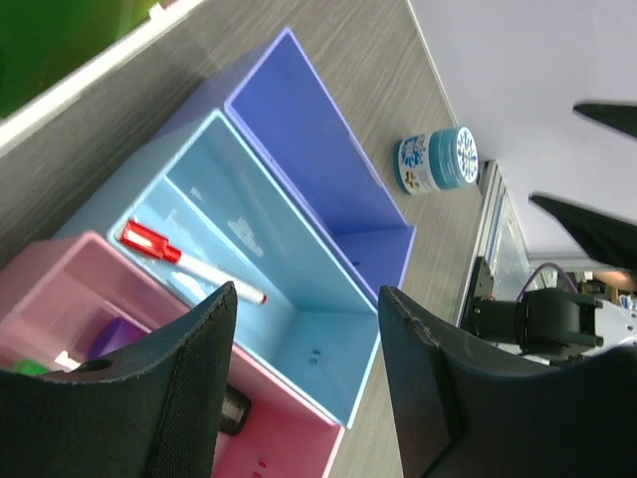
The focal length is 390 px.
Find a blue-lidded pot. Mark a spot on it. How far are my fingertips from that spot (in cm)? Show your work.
Where the fingertips would meet: at (310, 289), depth ≈ 14.9 cm
Blue-lidded pot: at (439, 161), depth ≈ 39.7 cm
Forward = object depth - fingertip depth = 39.7 - 14.9 = 24.8 cm
Right of the fingertips ≈ 12.5 cm
Down from the fingertips ≈ -9.9 cm
Total distance = √(forward² + right² + down²) = √(24.8² + 12.5² + (-9.9)²) = 29.5 cm
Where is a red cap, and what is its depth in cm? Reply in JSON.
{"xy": [142, 239], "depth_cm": 19.6}
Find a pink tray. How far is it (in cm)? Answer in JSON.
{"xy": [65, 286], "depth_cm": 17.6}
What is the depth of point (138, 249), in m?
0.20
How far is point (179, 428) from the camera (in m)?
0.08
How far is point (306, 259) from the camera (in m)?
0.23
